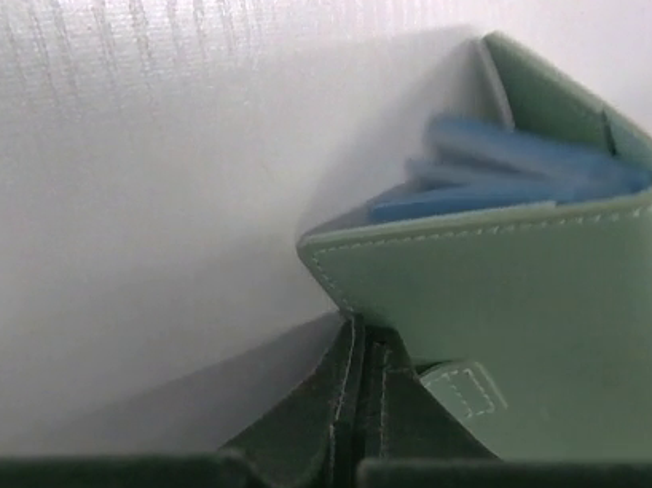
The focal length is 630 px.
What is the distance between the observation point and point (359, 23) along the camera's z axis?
0.456 ft

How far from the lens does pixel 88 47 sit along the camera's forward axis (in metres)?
0.11

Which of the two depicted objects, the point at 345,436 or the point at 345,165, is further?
the point at 345,165

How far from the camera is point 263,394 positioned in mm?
138

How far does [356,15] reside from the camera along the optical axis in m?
0.14

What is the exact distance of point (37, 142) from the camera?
0.10 metres

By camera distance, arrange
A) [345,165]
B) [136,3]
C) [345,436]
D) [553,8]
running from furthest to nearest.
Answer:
[553,8]
[345,165]
[136,3]
[345,436]

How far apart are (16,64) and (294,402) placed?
0.218ft

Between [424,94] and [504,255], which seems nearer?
[504,255]

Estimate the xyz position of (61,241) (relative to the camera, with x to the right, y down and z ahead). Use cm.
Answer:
(-4.3, 0.0, 10.8)

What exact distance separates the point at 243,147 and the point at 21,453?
6.6 cm

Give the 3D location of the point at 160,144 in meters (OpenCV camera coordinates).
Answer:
(-0.029, -0.018, 0.116)

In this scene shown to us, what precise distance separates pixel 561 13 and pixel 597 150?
2.87 inches

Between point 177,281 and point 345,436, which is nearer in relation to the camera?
point 345,436

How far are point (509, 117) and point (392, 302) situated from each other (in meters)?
0.07

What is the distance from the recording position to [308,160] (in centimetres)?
13.6

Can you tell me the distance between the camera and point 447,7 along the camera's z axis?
0.15m

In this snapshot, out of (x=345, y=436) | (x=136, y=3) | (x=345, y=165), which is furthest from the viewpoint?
(x=345, y=165)

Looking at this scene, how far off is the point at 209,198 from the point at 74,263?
0.088ft

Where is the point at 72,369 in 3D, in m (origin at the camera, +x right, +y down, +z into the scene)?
(-0.043, 0.022, 0.113)

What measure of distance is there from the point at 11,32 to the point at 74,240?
0.03 m

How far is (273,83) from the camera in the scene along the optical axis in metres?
0.13

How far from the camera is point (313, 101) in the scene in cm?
13.5
